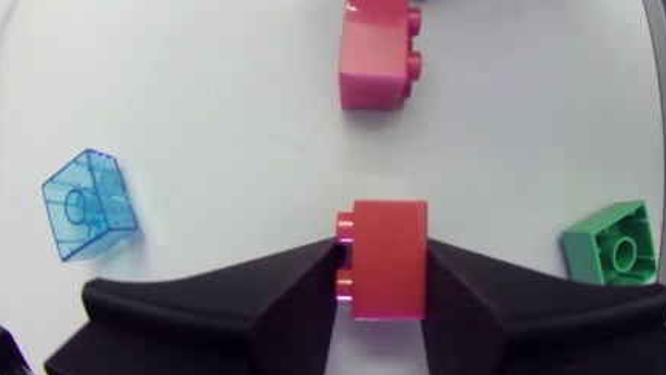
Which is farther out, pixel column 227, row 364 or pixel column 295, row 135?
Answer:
pixel column 295, row 135
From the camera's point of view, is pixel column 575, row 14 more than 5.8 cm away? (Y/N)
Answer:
Y.
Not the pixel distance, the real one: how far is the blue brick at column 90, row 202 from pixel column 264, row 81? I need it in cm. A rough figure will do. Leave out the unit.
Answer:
8
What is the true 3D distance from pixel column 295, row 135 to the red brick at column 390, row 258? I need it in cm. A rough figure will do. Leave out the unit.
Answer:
6
